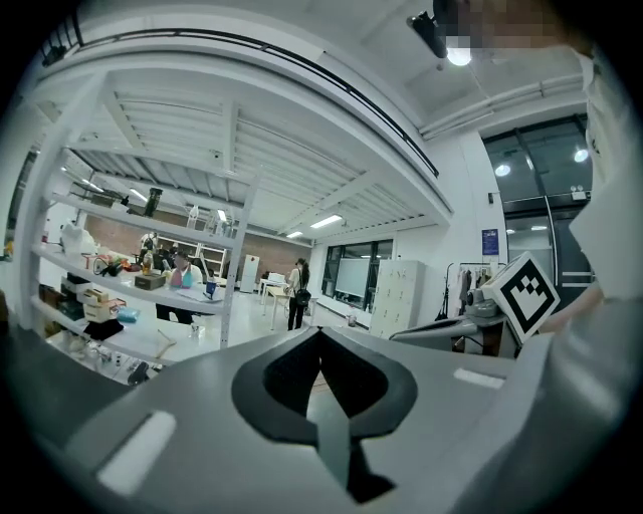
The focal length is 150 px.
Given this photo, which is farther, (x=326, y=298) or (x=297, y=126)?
(x=326, y=298)

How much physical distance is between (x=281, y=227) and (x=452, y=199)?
17.038 feet

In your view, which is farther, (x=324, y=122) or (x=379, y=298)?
(x=379, y=298)

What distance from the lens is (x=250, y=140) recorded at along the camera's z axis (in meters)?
1.671

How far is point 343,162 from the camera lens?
1.995 metres

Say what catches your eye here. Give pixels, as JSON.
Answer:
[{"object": "blue wall sign", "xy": [488, 241]}]

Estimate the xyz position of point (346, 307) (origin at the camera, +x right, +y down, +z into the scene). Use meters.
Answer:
(0.791, 1.742, 4.783)

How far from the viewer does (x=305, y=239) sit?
602.8 cm

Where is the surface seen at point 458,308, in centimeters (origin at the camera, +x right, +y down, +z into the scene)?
(221.5, 87.9, 189.4)

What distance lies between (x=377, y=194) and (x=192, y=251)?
620.1 centimetres

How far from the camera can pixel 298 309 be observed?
277.1cm

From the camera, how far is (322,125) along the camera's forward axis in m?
1.162

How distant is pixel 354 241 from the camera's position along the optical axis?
16.125ft

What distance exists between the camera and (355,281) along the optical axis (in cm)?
492.6

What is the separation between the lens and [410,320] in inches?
101.41

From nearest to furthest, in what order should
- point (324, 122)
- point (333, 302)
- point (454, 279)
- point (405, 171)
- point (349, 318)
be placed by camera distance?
1. point (324, 122)
2. point (405, 171)
3. point (454, 279)
4. point (349, 318)
5. point (333, 302)

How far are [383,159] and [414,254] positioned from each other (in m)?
2.473

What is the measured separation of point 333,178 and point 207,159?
2.233 meters
